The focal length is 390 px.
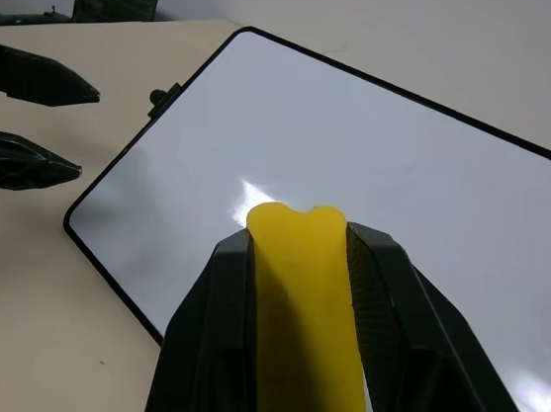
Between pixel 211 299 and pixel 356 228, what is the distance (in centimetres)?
4.3

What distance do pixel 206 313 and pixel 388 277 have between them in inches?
1.31

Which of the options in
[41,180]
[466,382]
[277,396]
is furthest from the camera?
[41,180]

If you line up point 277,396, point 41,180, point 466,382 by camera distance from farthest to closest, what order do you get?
1. point 41,180
2. point 277,396
3. point 466,382

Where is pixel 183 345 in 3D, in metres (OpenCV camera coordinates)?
(-0.015, 0.023, 0.062)

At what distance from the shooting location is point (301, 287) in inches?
3.68

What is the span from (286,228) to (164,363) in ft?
0.158

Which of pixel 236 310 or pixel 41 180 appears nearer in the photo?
pixel 236 310

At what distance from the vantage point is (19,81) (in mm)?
209

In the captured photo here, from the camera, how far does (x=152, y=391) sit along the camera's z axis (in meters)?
0.058

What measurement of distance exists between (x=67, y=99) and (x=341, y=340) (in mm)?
207

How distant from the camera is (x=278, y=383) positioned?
0.281 ft

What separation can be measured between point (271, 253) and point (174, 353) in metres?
0.040

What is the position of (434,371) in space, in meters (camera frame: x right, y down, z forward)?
(0.025, 0.026, 0.062)

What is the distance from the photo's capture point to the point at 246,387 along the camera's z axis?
0.063 metres

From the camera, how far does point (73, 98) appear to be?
0.714ft

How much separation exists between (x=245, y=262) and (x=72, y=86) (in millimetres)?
192

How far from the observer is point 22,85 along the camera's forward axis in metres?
0.210

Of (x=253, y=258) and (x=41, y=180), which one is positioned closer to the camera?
(x=253, y=258)

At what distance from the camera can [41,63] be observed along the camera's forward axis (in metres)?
0.210

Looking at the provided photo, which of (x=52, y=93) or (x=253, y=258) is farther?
(x=52, y=93)

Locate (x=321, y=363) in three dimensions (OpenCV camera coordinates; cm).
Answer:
(1.0, 3.5, 8.6)

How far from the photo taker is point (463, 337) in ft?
0.211
